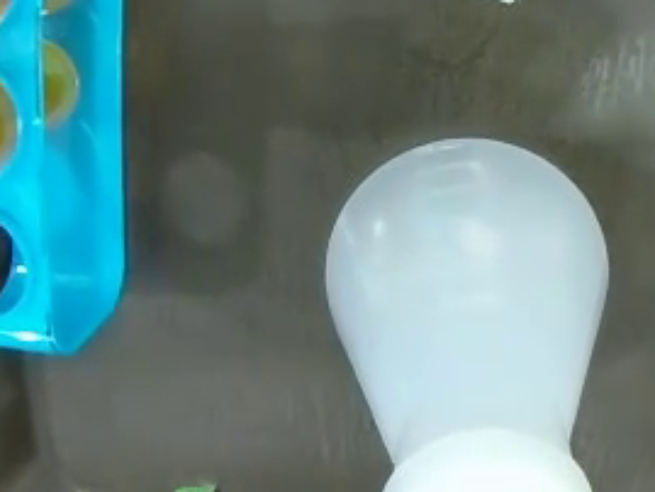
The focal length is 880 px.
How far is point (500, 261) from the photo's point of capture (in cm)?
20.6

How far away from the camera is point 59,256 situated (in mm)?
236

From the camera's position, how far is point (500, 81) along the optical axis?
0.823 feet

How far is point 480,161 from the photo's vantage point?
0.804ft

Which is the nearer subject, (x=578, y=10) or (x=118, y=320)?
(x=578, y=10)

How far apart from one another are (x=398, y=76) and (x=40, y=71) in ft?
0.336

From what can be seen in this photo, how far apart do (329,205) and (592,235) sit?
0.261 feet

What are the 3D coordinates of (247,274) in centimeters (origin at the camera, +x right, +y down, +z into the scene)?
(-2.6, 0.9, 28.1)

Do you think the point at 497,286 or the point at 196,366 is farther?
the point at 196,366

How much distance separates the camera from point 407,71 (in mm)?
253

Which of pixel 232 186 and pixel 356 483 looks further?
pixel 356 483

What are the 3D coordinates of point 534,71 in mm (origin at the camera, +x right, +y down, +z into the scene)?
(60, -51, 249)

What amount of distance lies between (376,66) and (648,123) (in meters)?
0.083

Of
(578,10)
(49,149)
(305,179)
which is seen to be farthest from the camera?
(305,179)

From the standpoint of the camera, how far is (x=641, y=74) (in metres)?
0.245

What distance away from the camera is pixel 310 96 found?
0.259 meters

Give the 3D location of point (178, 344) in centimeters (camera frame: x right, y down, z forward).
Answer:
(-5.0, 3.3, 29.3)

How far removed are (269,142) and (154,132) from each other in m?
0.036

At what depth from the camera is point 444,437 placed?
147mm

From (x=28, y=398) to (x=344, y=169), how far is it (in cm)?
14.4

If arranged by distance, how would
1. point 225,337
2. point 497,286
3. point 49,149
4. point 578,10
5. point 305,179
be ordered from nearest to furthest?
point 497,286 → point 49,149 → point 578,10 → point 305,179 → point 225,337

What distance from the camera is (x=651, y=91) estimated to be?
0.246 m
